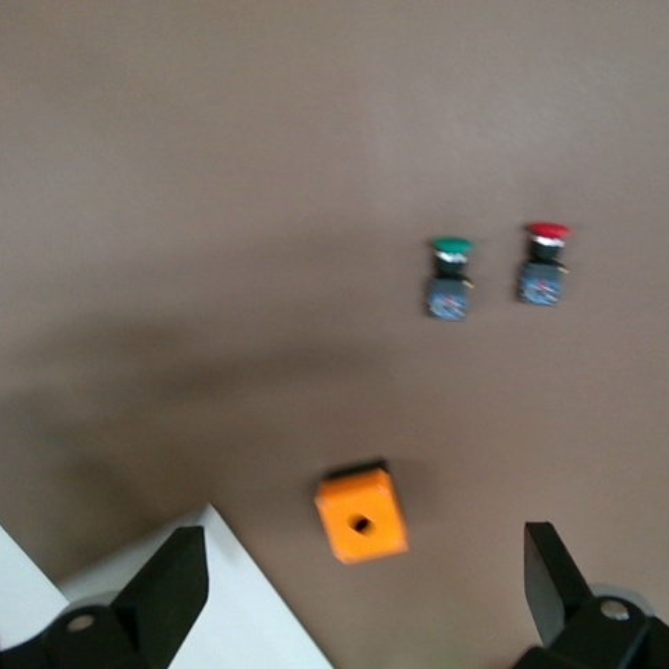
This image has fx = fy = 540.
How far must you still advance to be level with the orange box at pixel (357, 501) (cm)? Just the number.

37.5

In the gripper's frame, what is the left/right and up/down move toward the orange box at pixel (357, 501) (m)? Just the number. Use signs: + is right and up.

[-0.031, -0.154]

